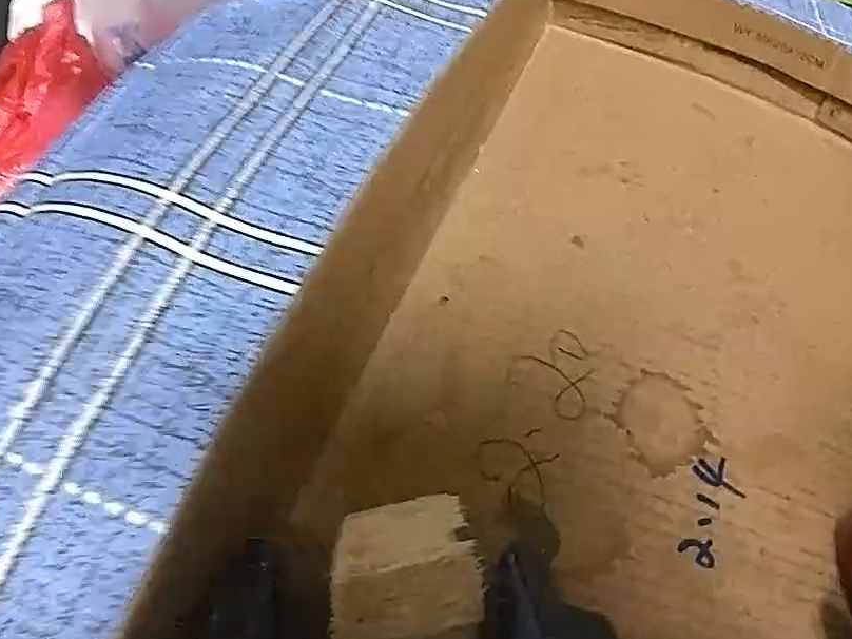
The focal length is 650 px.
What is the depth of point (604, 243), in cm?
17.7
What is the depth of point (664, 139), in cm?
20.4
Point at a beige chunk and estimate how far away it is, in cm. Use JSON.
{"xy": [403, 573], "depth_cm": 10.3}
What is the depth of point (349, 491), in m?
0.140
